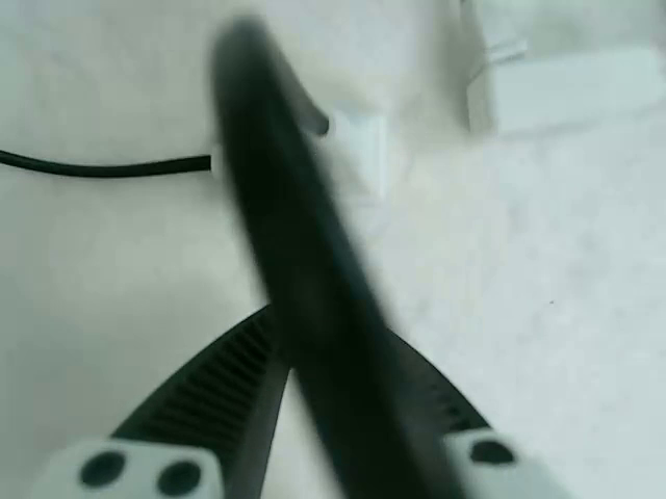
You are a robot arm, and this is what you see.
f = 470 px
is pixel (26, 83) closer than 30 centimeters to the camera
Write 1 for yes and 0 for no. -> 1
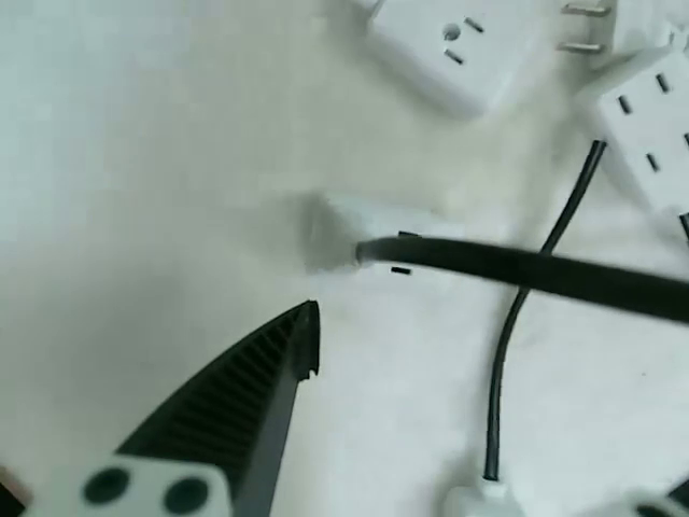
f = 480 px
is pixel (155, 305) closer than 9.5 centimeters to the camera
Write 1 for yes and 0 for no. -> 0
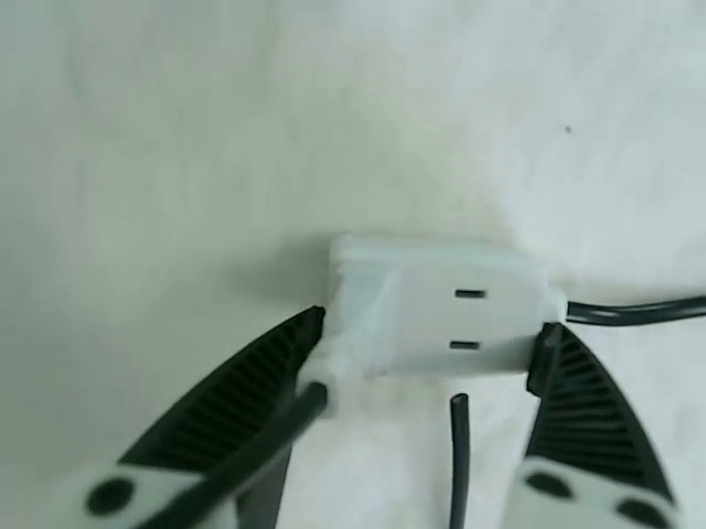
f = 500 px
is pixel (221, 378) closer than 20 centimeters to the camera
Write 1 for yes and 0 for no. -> 1
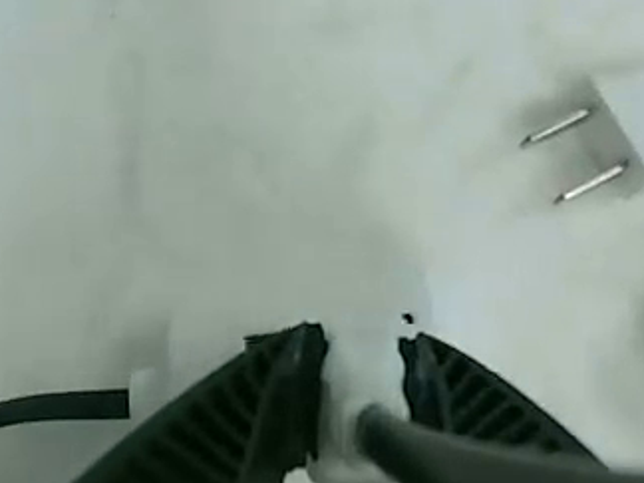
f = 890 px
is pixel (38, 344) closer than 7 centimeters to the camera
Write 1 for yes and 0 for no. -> 0
